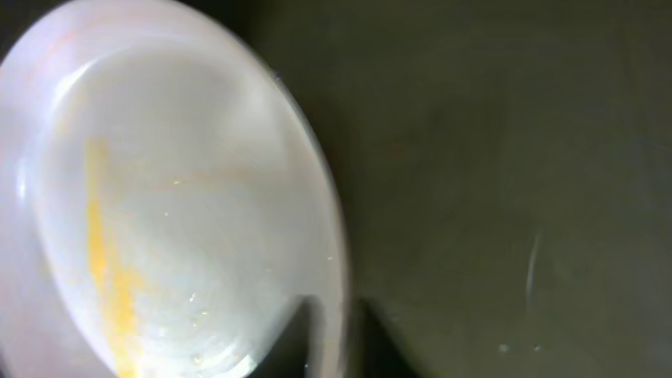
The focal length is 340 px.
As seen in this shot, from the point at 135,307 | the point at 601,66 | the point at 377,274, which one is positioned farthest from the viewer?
the point at 135,307

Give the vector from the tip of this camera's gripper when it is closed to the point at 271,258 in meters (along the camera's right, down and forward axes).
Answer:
(-0.023, -0.008, 0.033)

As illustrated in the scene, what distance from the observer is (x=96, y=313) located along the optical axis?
157 mm

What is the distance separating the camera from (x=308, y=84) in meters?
0.126

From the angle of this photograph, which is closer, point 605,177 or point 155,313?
point 605,177

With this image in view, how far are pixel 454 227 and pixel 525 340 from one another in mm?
44

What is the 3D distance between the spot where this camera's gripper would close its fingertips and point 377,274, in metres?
0.036

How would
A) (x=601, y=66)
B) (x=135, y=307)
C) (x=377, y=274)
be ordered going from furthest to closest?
(x=135, y=307) → (x=377, y=274) → (x=601, y=66)

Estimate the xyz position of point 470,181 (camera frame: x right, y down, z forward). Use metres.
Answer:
(0.045, -0.002, 0.112)

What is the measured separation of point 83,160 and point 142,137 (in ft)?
0.120

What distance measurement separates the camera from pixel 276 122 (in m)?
0.124

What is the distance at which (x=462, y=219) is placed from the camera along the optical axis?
4.49 inches

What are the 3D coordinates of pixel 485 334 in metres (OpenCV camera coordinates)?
(0.052, 0.050, 0.116)

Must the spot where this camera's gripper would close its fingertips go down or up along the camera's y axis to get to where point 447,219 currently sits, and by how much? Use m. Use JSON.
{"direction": "up", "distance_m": 0.024}

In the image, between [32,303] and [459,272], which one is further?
[32,303]

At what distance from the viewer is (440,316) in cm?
12.0

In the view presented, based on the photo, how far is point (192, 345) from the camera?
5.56 inches

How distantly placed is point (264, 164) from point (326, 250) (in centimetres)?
3.9

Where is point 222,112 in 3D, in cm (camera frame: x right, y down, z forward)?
(-4.2, -2.8, 12.9)

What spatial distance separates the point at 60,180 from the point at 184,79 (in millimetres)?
84

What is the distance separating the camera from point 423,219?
0.388 ft

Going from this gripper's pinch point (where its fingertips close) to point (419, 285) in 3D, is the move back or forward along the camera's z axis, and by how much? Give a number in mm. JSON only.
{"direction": "forward", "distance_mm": 27}

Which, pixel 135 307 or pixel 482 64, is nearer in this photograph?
pixel 482 64

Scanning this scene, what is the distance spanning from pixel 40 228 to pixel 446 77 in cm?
19.5

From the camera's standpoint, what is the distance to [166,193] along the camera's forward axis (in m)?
0.139

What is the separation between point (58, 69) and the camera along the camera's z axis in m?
0.152
